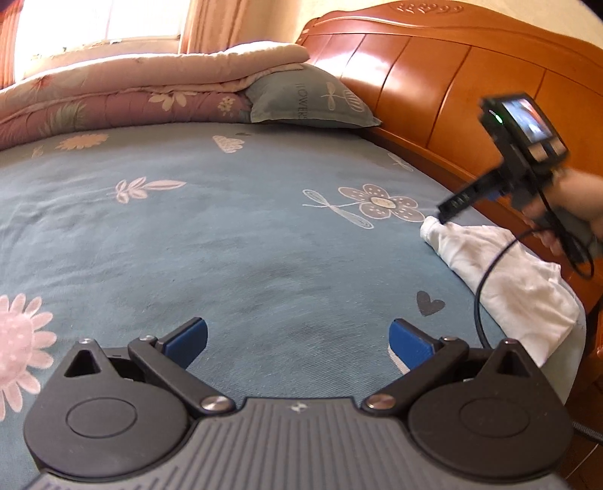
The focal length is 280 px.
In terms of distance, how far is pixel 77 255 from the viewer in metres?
0.236

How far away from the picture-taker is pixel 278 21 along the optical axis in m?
1.665

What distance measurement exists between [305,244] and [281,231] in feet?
0.116

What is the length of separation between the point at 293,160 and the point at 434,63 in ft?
1.985

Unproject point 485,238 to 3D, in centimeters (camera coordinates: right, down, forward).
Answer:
(29.2, -2.5, 36.9)

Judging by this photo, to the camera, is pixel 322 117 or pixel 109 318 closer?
pixel 109 318

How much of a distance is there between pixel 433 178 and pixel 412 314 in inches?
23.03

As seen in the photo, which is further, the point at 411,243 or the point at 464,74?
the point at 464,74

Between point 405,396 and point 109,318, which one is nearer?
point 405,396

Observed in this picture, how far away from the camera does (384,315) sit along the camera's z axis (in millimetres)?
262

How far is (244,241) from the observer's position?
311 mm

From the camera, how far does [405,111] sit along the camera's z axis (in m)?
0.767

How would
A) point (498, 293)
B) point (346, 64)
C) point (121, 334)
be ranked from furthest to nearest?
point (346, 64) > point (498, 293) > point (121, 334)

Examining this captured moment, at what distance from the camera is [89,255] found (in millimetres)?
241

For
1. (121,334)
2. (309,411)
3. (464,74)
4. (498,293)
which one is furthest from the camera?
(464,74)

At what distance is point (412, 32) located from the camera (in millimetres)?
713

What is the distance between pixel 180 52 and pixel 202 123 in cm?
158.9

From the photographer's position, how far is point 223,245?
29.8 centimetres

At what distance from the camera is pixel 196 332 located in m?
0.127

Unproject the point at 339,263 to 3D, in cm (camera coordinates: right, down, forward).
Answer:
(4.6, 0.9, 31.3)

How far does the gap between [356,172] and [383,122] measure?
16.05 inches

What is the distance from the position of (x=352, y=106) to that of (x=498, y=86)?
1.571 feet

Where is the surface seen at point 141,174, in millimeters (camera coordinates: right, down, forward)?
(-260, -133, 401)
